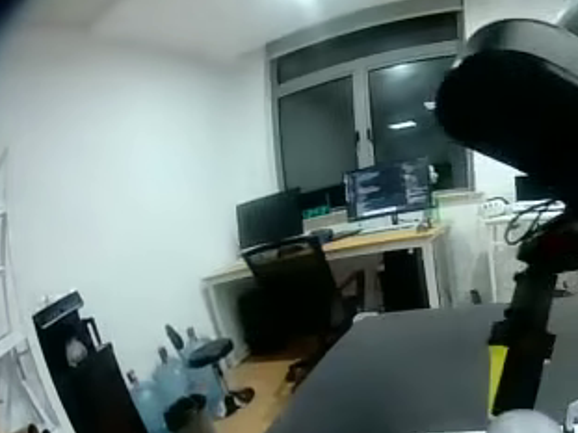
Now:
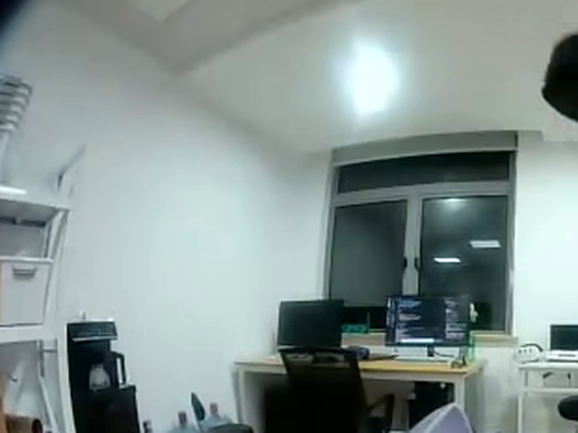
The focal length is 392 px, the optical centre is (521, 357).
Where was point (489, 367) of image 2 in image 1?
[456, 225]
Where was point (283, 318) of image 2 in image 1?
[242, 221]
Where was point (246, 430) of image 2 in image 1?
[225, 343]
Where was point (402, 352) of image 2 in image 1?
[366, 225]
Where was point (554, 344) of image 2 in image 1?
[520, 195]
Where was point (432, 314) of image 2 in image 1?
[391, 183]
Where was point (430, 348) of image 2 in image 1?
[393, 216]
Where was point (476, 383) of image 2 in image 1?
[444, 244]
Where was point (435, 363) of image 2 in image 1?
[400, 230]
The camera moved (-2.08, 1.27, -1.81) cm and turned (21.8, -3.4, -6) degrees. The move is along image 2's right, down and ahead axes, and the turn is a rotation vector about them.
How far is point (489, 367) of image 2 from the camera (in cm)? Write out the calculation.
In image 1: (456, 225)
Lens distortion: too large to triangulate
Depth: about 285.7 cm
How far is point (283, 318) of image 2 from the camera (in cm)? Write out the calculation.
In image 1: (242, 221)
Lens distortion: too large to triangulate
Depth: about 259.1 cm
